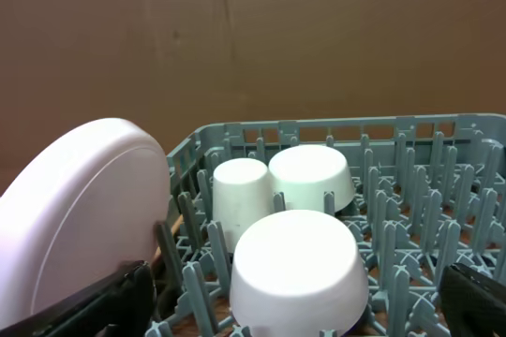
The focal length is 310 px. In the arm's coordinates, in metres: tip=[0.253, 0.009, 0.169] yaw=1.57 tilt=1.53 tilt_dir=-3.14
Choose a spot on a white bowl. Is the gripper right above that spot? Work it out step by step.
White bowl: pixel (309, 168)
Going straight down, the gripper lands: below the image
Offset right in the image ≈ 0.007 m
Offset up in the image ≈ 0.251 m
Image right, in the arm's axes = (cos(yaw), sin(yaw)) = (cos(1.57), sin(1.57)) = (0.001, 1.000)
Image up, in the arm's axes = (-sin(yaw), cos(yaw)) = (-1.000, 0.001)
Move = offset right * image right + offset up * image up = 0.007 * (0.001, 1.000) + 0.251 * (-1.000, 0.001) = (-0.251, 0.007) m
Target = tip + move = (0.253, 0.009) + (-0.251, 0.007) = (0.002, 0.016) m
Length of the move = sqrt((-0.251)^2 + 0.007^2) = 0.251 m
Lined up (within 0.02 m)? 0.251 >= 0.02, so no
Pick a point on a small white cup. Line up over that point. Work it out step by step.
Small white cup: pixel (242, 191)
Going straight down, the gripper lands: below the image
Offset right in the image ≈ -0.061 m
Offset up in the image ≈ 0.187 m
Image right, in the arm's axes = (cos(yaw), sin(yaw)) = (cos(1.57), sin(1.57)) = (0.001, 1.000)
Image up, in the arm's axes = (-sin(yaw), cos(yaw)) = (-1.000, 0.001)
Move = offset right * image right + offset up * image up = -0.061 * (0.001, 1.000) + 0.187 * (-1.000, 0.001) = (-0.187, -0.061) m
Target = tip + move = (0.253, 0.009) + (-0.187, -0.061) = (0.066, -0.052) m
Length of the move = sqrt((-0.187)^2 + (-0.061)^2) = 0.197 m
Already lined up (within 0.02 m)? 0.197 >= 0.02, so no
